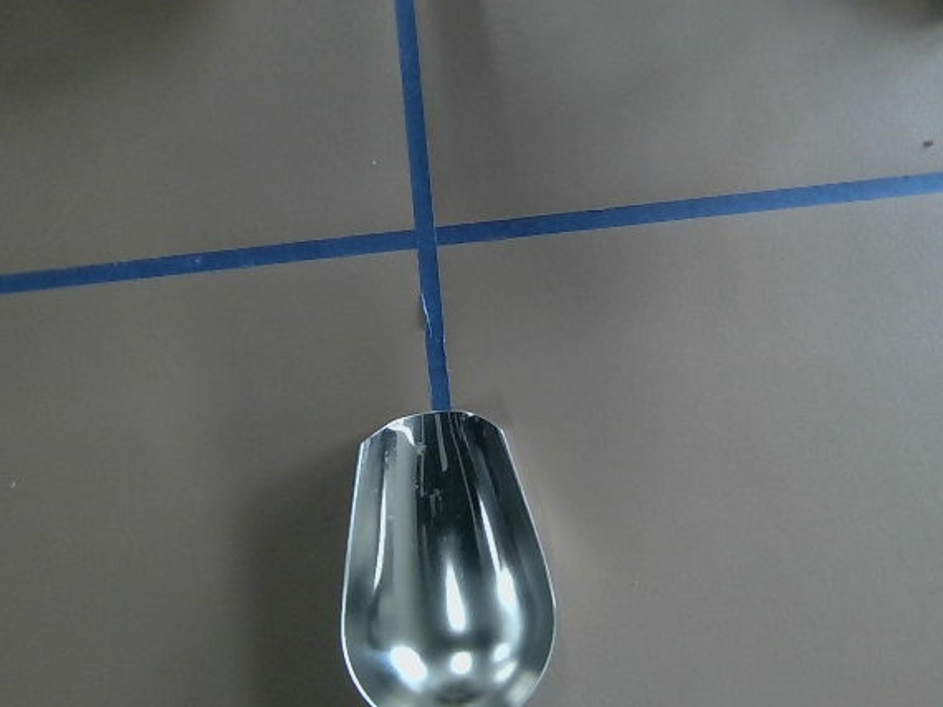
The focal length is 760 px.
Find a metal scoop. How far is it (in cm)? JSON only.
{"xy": [447, 596], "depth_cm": 35.7}
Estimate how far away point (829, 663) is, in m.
0.380
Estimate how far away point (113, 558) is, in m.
0.391
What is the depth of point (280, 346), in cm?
39.2
